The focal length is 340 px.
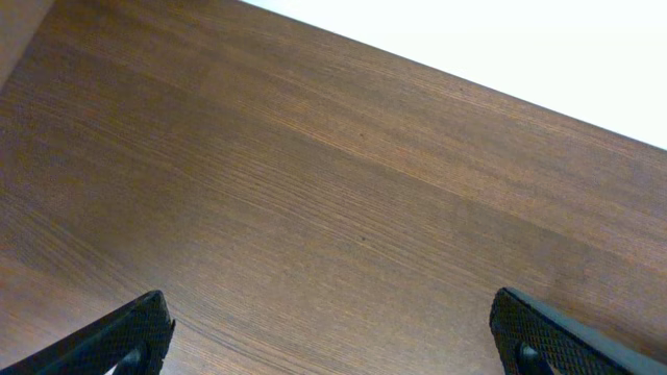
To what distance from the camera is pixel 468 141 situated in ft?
1.392

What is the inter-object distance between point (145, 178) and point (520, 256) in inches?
18.46

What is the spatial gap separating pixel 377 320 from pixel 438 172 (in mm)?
191

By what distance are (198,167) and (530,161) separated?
1.364 ft

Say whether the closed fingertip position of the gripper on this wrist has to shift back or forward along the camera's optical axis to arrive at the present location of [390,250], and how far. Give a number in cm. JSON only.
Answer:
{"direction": "forward", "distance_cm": 30.7}

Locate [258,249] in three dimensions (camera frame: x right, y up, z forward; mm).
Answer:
(-91, -73, 406)

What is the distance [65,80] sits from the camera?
45.2 centimetres

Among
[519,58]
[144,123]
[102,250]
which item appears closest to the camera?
[519,58]

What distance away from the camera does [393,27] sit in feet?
1.316

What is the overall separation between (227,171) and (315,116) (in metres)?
0.131

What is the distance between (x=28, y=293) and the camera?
1.319ft

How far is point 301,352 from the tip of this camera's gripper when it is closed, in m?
0.329

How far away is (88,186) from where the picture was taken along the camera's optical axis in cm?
42.4

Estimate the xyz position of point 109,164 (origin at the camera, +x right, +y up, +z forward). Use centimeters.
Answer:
(-28.8, 3.1, 42.9)

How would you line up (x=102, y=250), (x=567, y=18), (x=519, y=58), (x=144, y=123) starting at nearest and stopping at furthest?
(x=567, y=18) → (x=519, y=58) → (x=102, y=250) → (x=144, y=123)

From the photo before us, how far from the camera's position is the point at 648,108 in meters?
0.366

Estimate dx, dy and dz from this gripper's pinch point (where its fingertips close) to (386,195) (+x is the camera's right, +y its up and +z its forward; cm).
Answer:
(6.3, 2.5, 31.9)

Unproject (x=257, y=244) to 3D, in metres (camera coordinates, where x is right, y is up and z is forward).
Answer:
(-0.093, -0.067, 0.407)

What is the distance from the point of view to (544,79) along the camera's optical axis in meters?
0.383

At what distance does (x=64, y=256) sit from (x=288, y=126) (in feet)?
1.040

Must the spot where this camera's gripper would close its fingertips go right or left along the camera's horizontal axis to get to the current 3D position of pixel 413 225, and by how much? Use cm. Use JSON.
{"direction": "right", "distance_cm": 9.5}

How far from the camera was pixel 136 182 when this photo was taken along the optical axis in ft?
1.390

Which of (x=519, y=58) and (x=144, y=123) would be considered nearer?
(x=519, y=58)

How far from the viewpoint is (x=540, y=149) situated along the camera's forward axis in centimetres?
42.0

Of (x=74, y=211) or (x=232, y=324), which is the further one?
(x=74, y=211)

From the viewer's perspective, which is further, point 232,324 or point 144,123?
point 144,123

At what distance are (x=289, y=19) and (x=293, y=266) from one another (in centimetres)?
32.9
